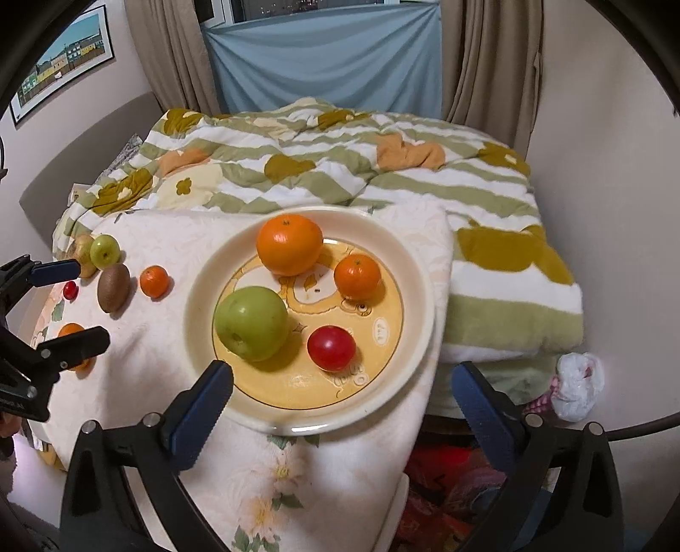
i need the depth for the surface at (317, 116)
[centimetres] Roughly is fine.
around 91 cm
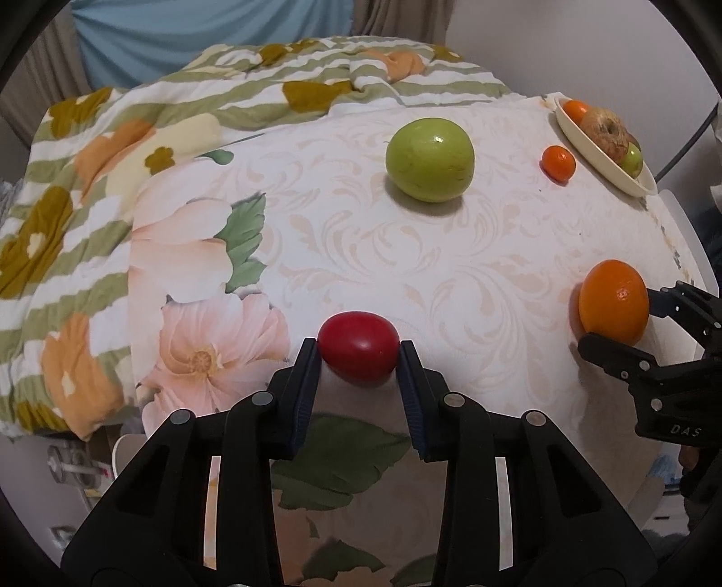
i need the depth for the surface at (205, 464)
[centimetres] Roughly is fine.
around 6 cm
